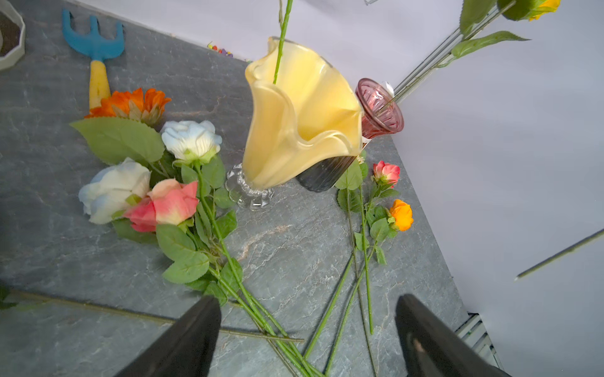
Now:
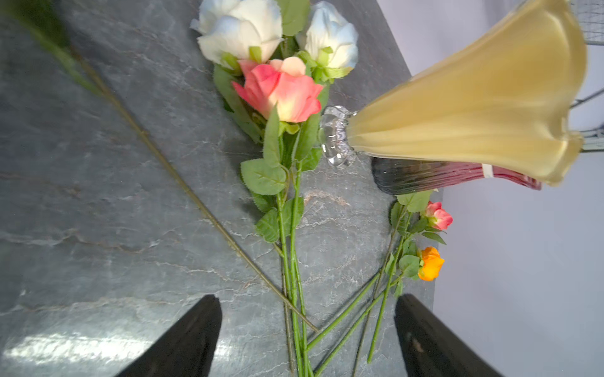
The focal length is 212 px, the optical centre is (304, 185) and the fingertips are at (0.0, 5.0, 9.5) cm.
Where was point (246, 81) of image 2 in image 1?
[135, 222]
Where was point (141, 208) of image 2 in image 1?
[111, 350]
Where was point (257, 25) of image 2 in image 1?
[120, 185]
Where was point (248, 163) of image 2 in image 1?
[169, 269]
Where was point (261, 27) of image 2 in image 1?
[124, 184]
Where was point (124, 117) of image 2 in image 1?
[67, 304]
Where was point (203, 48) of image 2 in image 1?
[96, 222]
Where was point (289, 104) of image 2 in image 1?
[174, 212]
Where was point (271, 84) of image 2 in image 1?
[151, 212]
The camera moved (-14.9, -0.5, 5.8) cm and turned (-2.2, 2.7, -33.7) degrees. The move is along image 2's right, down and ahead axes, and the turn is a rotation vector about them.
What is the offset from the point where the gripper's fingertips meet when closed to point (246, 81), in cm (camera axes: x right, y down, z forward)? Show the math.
Same point in image 1: (135, 222)
Lens distortion: small
Corrected for the turn = (135, 222) rotated by (2.2, -2.7, 33.7) degrees = (129, 108)
Parallax in x = 129 - 246 = -117 px
Pixels from centre = 129 - 304 = -175 px
Depth = (focal length * move right - pixels from centre * move ahead) / parallax = (212 * (-14.9) - (-175) * 5.8) / (-117) = (-3158.8 - (-1015)) / (-117) = -2143.8 / (-117) = 18.3 cm
Right of the camera ≈ -5.0 cm
Down from the camera ≈ -8.4 cm
Offset = (right, down, depth) - fingertips = (-5.0, -8.4, 18.3) - (0.0, 5.0, 9.5) = (-5.0, -13.4, 8.8) cm
Would the fingertips close on that exact spot? no
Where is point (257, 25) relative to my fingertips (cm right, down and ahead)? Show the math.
Same point in image 1: (120, 185)
Lens distortion: small
Corrected for the turn = (120, 185) rotated by (2.2, -2.7, 33.7) degrees = (136, 67)
Parallax in x = 136 - 257 = -121 px
Pixels from centre = 136 - 304 = -168 px
Depth = (focal length * move right - pixels from centre * move ahead) / parallax = (212 * (-14.9) - (-168) * 5.8) / (-121) = (-3158.8 - (-974.4)) / (-121) = -2184.4 / (-121) = 18.1 cm
Right of the camera ≈ -4.0 cm
Down from the camera ≈ -12.8 cm
Offset = (right, down, depth) - fingertips = (-4.0, -12.8, 18.1) - (0.0, 5.0, 9.5) = (-4.0, -17.8, 8.6) cm
Would the fingertips close on that exact spot? no
